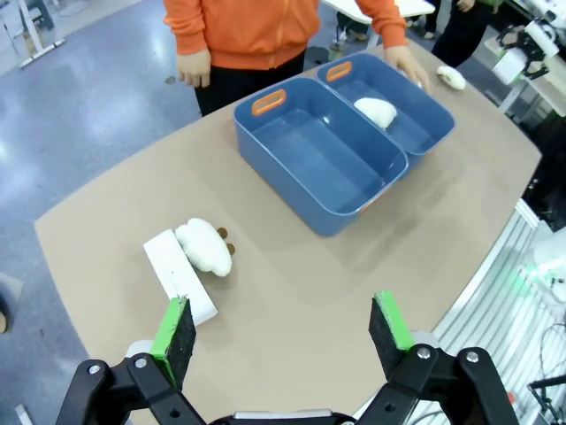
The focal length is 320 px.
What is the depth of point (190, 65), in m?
0.615
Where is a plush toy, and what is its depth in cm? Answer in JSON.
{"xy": [207, 251], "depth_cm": 45.4}
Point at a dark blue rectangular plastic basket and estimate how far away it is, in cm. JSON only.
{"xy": [323, 157], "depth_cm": 61.3}
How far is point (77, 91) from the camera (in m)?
1.825
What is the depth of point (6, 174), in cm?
144.3
